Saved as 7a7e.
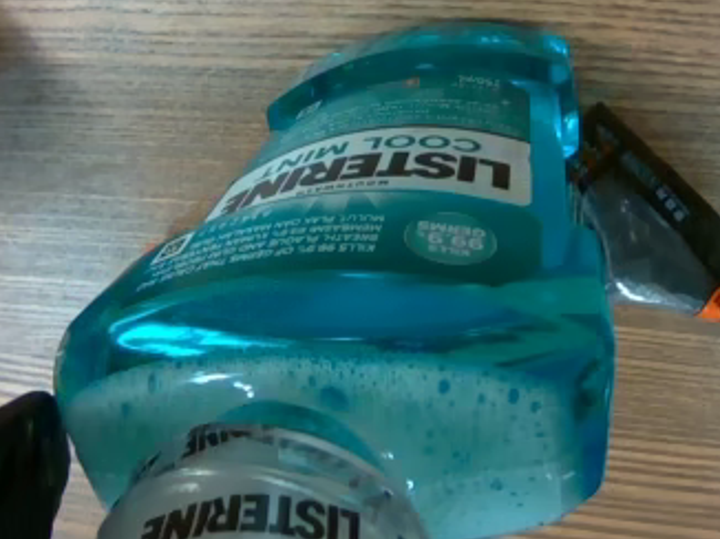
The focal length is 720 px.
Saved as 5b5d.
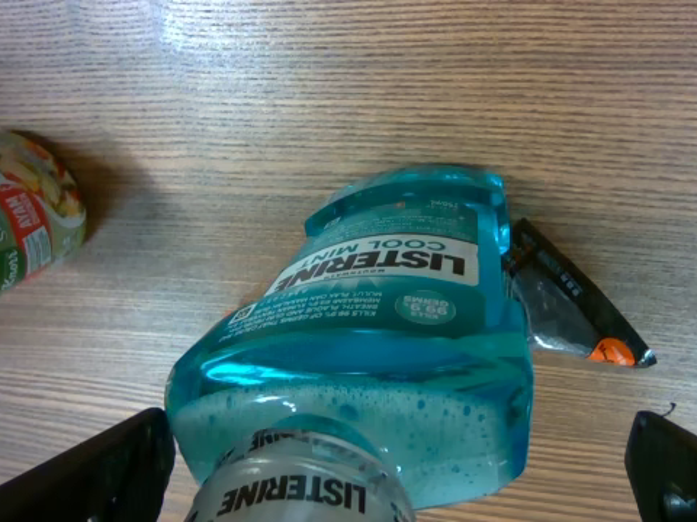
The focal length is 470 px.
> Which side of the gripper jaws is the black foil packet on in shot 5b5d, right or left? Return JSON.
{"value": "right"}
